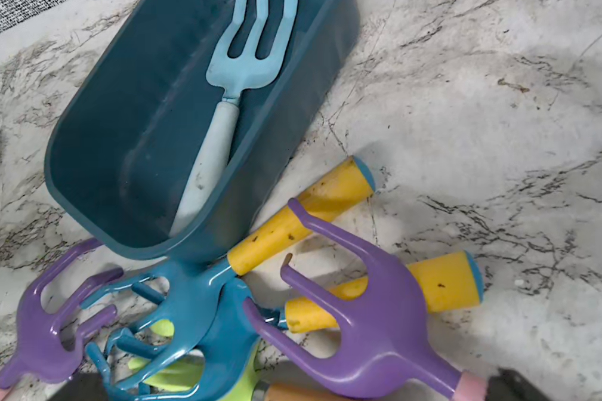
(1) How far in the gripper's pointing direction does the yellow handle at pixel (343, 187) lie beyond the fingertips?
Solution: Around 145 mm.
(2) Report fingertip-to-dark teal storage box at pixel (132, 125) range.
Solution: Around 288 mm.
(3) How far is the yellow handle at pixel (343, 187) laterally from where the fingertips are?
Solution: Right 27 mm.
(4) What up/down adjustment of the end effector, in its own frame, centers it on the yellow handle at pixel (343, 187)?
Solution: Down 26 mm.
